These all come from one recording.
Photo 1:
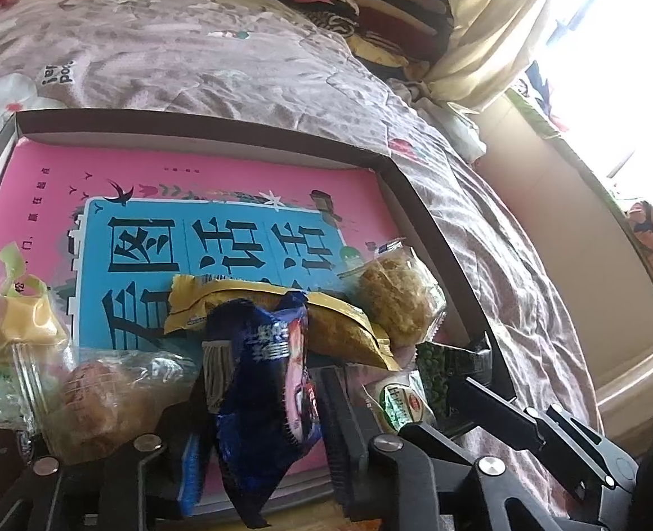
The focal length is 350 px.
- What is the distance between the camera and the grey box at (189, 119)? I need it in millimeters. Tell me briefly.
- About 210 mm.
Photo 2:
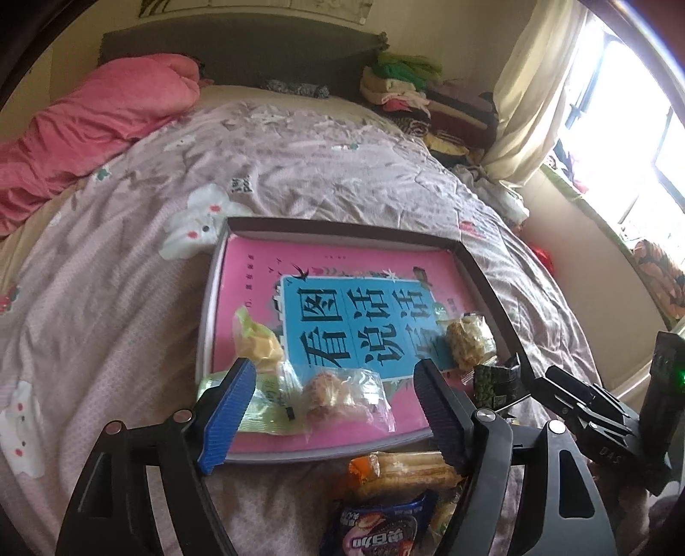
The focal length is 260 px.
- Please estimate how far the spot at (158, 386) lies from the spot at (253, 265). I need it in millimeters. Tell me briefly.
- Around 147 mm, point to point.
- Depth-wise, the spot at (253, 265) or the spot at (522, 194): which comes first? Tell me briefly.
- The spot at (253, 265), by the look of it.
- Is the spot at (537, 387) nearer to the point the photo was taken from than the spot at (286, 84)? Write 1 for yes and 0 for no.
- 1
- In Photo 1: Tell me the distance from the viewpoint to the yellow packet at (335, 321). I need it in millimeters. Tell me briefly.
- 158 mm.
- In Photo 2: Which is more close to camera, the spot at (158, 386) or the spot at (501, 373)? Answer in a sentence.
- The spot at (158, 386) is in front.
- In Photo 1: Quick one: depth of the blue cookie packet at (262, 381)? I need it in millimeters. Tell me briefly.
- Roughly 81 mm.
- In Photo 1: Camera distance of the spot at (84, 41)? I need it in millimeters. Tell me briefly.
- Estimated at 273 mm.
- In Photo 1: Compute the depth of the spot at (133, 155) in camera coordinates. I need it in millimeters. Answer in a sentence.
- I'd estimate 197 mm.
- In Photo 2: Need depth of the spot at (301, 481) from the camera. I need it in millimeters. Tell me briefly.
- Depth: 141 mm.
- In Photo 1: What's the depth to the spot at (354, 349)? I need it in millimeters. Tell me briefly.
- Depth: 159 mm.
